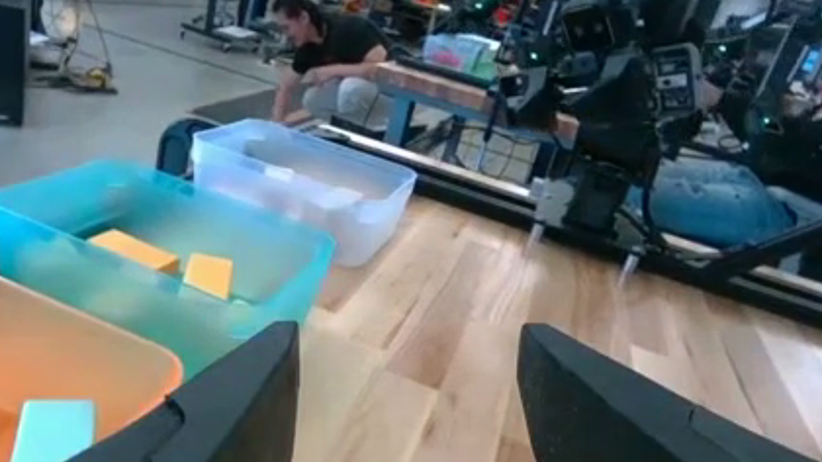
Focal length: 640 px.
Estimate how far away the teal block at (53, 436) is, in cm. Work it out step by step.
Actual size ≈ 2.9 cm
Edge pixels: (16, 436), (92, 436)
Size in pixels = 92 − 16 = 76 px
Distance from the camera = focal length × actual size / size in pixels = 640 × 2.9 / 76 = 24.4 cm
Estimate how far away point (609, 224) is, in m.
0.723
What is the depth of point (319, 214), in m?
0.532
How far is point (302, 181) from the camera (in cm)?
52.8
